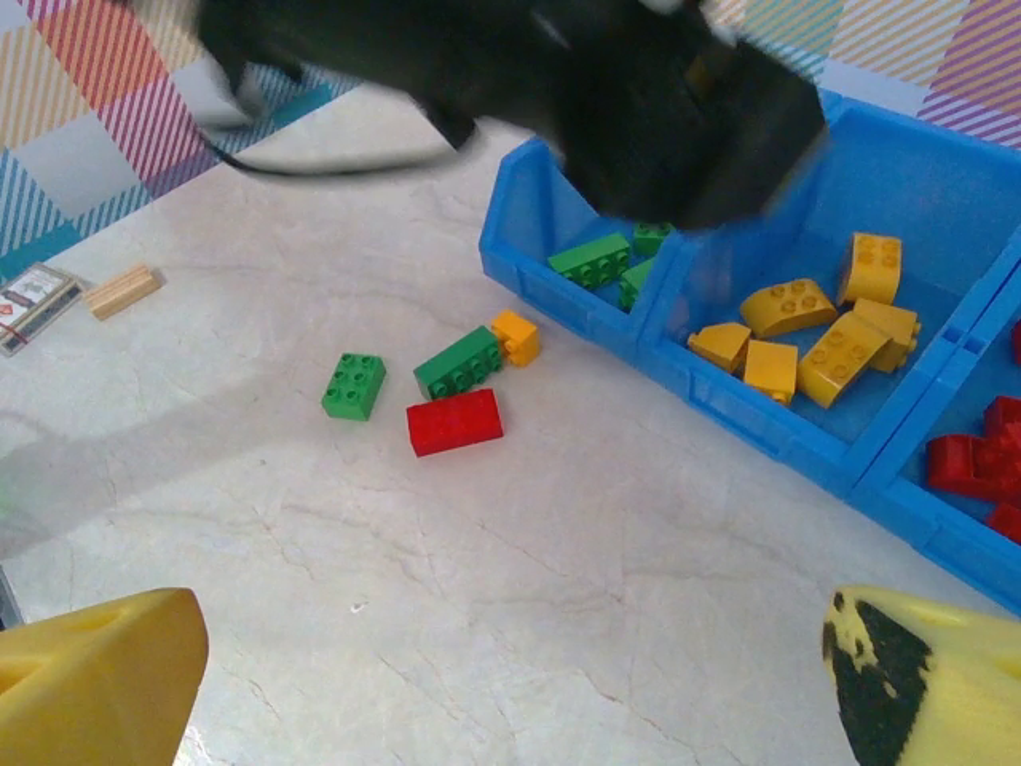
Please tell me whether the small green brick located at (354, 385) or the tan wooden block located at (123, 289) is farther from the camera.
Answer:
the tan wooden block
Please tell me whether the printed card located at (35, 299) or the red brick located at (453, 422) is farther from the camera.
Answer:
the printed card
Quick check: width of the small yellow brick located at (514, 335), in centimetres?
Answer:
3 centimetres
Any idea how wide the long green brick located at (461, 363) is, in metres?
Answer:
0.03 metres
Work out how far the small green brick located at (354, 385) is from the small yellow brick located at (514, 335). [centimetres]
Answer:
12 centimetres
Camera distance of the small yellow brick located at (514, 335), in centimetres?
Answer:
46 centimetres
